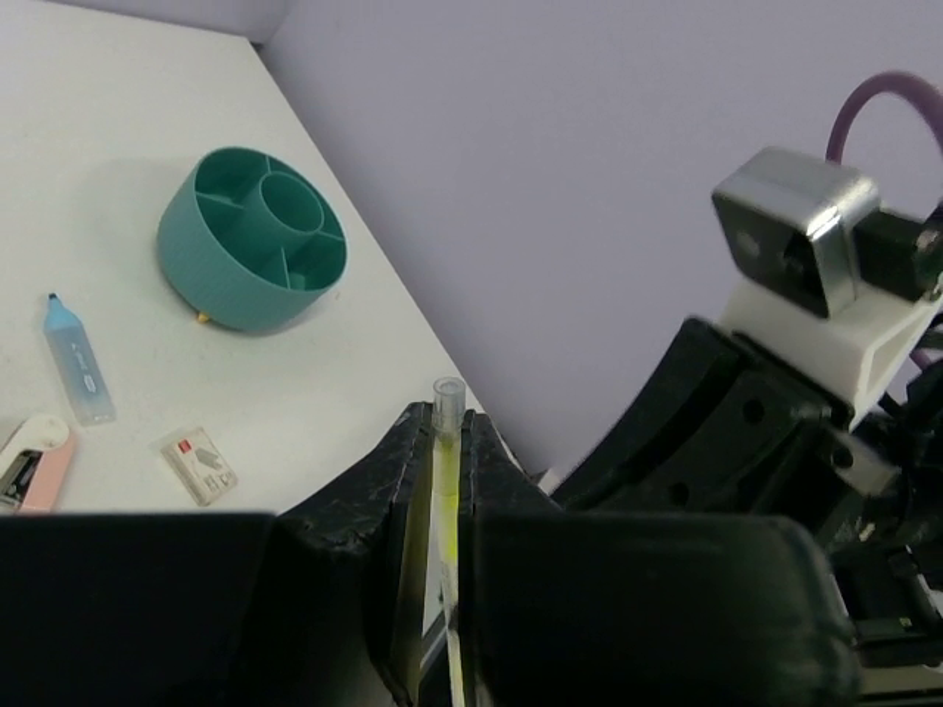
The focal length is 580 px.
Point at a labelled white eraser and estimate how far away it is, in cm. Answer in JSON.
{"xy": [195, 457], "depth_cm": 43.8}
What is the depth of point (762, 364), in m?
0.181
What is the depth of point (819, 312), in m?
0.171
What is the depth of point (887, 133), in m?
0.528
